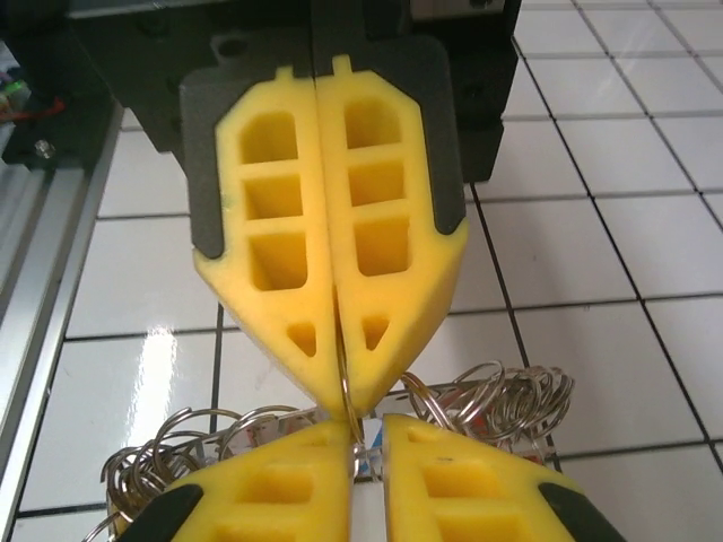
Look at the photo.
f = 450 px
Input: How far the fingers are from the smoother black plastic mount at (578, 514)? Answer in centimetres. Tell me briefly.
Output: Measured from the fingertips, the smoother black plastic mount at (578, 514) is 4.5 cm away.
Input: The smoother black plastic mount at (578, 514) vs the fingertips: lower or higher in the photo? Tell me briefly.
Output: In the photo, the smoother black plastic mount at (578, 514) appears lower than the fingertips.
